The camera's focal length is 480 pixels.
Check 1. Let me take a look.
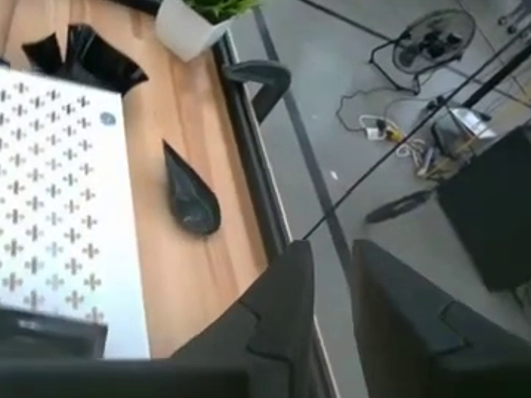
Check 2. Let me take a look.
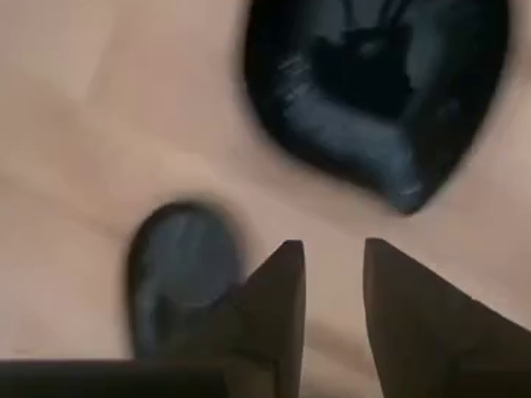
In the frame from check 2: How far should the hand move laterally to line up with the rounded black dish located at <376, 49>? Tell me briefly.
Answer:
Roughly 18 millimeters to the right.
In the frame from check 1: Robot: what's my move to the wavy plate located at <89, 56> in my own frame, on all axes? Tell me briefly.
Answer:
Estimate: 211 millimeters to the left, 1 millimeter up and 385 millimeters forward.
